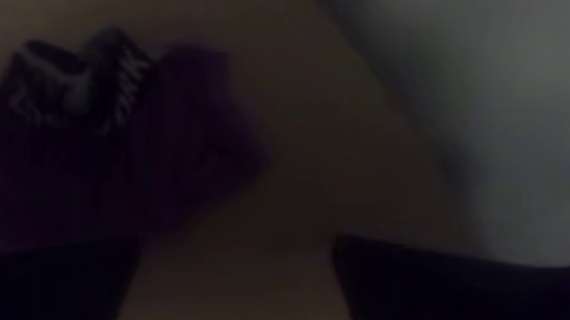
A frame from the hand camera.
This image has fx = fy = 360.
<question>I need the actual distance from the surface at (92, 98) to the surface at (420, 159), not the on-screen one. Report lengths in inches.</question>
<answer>Straight line: 14.9 in.</answer>
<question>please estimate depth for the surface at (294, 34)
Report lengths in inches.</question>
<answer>About 17.2 in.</answer>
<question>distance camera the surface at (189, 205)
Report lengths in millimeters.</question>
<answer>It's roughly 233 mm from the lens.</answer>
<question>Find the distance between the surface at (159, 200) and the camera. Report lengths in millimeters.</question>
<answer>Estimated at 224 mm.</answer>
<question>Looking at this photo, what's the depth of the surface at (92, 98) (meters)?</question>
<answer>Somewhere near 0.189 m.</answer>
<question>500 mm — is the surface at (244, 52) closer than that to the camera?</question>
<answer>yes</answer>
